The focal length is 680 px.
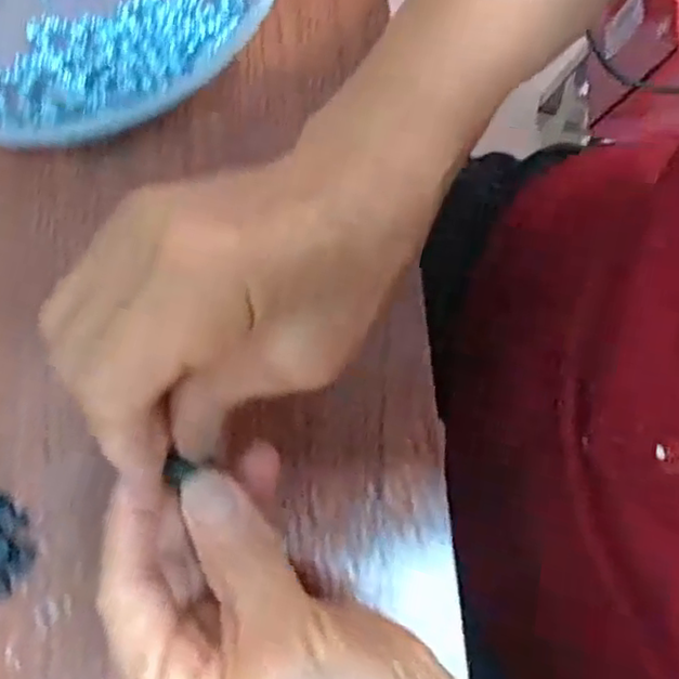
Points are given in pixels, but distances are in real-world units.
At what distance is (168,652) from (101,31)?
25.5 centimetres

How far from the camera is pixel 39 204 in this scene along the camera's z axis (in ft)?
0.913

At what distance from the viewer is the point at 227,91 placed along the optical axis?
0.319 m

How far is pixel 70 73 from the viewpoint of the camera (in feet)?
0.940

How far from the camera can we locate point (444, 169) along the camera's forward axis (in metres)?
0.190

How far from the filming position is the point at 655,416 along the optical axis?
0.875 ft

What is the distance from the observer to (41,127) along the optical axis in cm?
28.2

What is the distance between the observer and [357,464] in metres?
0.300

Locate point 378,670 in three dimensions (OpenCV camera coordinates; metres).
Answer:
(0.008, 0.083, 0.195)

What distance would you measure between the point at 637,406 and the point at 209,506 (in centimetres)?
15.8

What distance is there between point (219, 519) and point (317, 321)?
0.078 m

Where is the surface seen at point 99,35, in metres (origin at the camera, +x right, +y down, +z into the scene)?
(-0.112, -0.143, 0.290)

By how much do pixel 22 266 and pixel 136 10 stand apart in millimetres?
135

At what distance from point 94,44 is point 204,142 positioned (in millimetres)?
69

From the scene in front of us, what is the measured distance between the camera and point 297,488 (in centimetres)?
29.5

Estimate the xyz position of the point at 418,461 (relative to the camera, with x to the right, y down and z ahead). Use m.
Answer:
(0.030, 0.048, 0.304)

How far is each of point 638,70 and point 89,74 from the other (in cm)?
47.3

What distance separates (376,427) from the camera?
0.999ft
